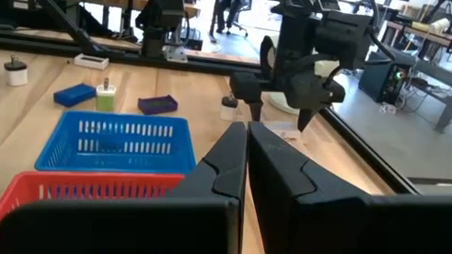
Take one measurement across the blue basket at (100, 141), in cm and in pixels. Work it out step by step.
Real size ≈ 15.2 cm
Edge pixels: (48, 140), (190, 143)
Apparent size = √((190 − 48)² + (143 − 140)²) = 142 px
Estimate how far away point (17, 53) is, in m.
0.63
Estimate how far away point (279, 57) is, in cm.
47.6
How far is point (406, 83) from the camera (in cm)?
321.7
